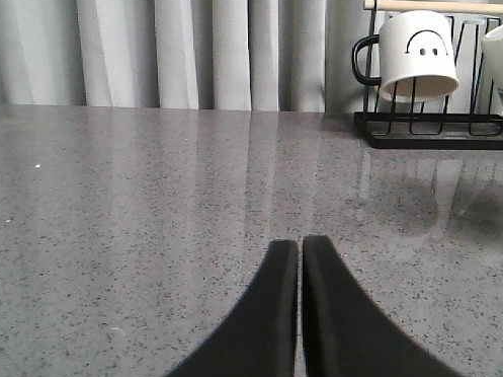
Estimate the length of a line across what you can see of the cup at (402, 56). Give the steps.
Real size ≈ 11.0 cm
Endpoints: (396, 16), (409, 101)
Apparent size = √((409 − 396)² + (101 − 16)²) = 86 px
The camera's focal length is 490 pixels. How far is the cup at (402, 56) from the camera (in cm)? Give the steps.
Depth = focal length × real size / apparent size = 490 × 11.0 / 86 = 62.7 cm
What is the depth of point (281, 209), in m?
0.453
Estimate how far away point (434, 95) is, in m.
0.624
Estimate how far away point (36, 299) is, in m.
0.315
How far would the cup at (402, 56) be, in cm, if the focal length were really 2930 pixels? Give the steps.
Depth = focal length × real size / apparent size = 2930 × 11.0 / 86 = 374.8 cm
